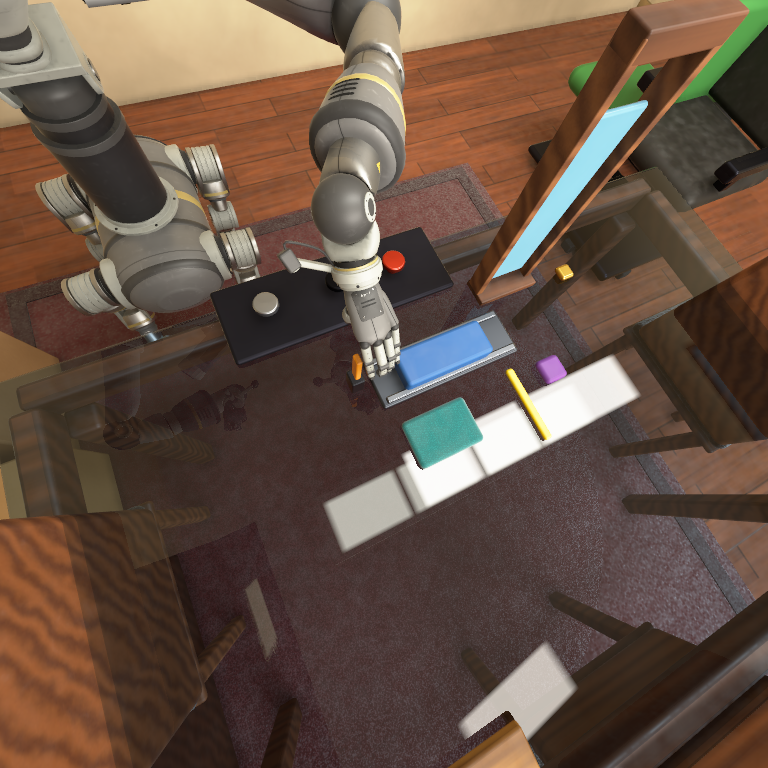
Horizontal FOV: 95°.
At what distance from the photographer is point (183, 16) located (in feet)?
5.051

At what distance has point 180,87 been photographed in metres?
1.760

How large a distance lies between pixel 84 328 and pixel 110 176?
87.9cm

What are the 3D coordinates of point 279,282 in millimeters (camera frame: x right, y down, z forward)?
(-203, -198, 674)

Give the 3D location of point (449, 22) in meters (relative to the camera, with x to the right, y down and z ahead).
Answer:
(0.385, -2.123, 2.033)

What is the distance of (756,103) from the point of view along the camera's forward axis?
1279mm

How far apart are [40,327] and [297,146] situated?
1397 millimetres

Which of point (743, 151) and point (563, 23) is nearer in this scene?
point (743, 151)

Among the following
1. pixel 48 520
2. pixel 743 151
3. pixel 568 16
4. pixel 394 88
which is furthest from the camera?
pixel 568 16

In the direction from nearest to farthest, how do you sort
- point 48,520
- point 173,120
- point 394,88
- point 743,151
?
point 394,88 < point 48,520 < point 743,151 < point 173,120

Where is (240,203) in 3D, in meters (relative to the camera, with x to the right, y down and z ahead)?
(-0.673, -0.846, 1.623)

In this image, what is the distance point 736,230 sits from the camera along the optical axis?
1922mm

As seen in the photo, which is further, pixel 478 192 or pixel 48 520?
pixel 478 192

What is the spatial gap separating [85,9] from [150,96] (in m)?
0.347

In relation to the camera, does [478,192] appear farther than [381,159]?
Yes

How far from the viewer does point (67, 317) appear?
4.454 ft

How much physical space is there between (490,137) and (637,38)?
77.47 inches

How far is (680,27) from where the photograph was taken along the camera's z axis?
31.7 centimetres

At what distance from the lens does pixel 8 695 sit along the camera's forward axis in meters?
0.369

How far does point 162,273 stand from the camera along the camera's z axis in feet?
2.836

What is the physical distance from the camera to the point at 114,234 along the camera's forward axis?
2.884 ft

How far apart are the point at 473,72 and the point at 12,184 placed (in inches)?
96.81

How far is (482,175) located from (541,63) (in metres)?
1.082
